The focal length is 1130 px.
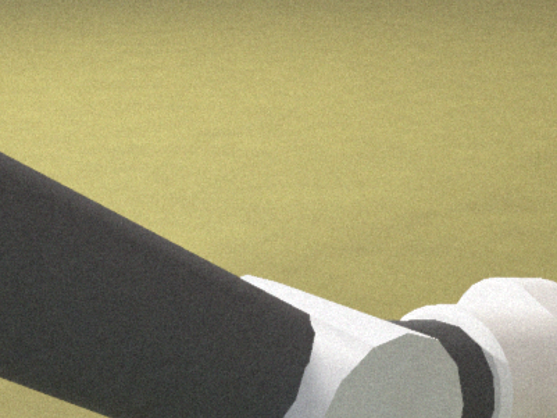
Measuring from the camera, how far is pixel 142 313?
283 mm

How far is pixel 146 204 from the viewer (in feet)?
3.96

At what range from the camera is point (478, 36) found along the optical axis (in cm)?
236.3

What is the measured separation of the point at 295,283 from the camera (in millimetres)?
960

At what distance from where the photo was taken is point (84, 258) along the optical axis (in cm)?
27.1

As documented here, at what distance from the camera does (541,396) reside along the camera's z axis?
40.7cm

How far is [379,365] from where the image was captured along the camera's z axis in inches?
12.79

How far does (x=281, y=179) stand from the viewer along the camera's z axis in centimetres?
129.2

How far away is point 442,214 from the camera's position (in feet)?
3.75
